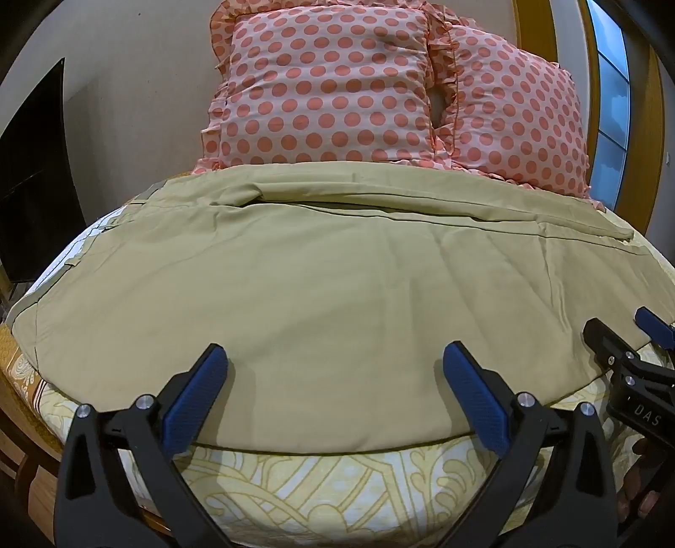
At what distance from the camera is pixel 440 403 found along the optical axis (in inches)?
3.71

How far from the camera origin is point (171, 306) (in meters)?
0.135

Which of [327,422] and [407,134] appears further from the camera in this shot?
[407,134]

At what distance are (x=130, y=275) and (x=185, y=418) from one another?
0.153 meters

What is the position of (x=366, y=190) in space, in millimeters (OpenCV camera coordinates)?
(30, -86, 248)

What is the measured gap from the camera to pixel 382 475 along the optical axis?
71mm

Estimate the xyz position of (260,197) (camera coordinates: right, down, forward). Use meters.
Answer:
(-0.078, -0.081, 0.250)

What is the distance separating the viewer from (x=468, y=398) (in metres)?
0.080

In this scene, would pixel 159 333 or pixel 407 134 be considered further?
pixel 407 134

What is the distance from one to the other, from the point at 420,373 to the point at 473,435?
39 millimetres

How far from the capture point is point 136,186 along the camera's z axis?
56.2 cm

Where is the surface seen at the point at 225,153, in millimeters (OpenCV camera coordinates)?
(-214, -239, 428)

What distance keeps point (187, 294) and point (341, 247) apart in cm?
11.5

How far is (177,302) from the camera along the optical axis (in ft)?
0.455

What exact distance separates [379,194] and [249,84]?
1.220 ft

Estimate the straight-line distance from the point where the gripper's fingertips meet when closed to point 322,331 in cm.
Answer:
0.9

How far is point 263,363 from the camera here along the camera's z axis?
113mm

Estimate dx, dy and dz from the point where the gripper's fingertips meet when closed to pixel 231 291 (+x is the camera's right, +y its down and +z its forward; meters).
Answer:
(-0.065, -0.026, 0.022)

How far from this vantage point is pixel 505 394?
66mm

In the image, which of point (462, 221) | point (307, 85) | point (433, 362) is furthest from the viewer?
point (307, 85)

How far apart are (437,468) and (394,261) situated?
133mm

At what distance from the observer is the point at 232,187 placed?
0.255 m

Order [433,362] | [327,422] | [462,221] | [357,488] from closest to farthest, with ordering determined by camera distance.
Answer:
[357,488], [327,422], [433,362], [462,221]

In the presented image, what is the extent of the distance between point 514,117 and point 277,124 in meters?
0.455

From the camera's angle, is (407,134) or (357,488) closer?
(357,488)

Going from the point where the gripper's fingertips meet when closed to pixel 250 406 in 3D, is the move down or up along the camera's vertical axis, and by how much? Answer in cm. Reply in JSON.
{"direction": "down", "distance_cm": 2.0}

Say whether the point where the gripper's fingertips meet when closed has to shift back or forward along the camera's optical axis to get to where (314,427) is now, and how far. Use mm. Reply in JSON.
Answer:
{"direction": "back", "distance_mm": 42}
